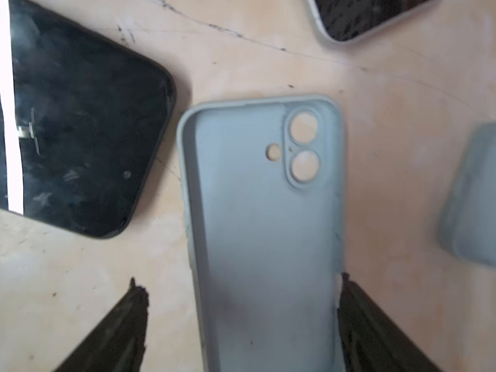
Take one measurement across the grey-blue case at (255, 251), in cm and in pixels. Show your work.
Physical size ~ 7.9 cm
Opposite edges: (189, 256), (341, 245)
Size in the image = sqrt((341 - 189)**2 + (256 - 245)**2) = 152 px
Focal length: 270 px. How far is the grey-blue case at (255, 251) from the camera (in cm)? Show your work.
Distance from the camera = focal length * physical size / size in the image = 270 * 7.9 / 152 = 14.0 cm
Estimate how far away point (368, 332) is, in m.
0.07
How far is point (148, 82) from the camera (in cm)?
10.8
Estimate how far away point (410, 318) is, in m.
0.16
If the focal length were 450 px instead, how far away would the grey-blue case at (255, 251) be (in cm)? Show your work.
Distance from the camera = focal length * physical size / size in the image = 450 * 7.9 / 152 = 23.4 cm
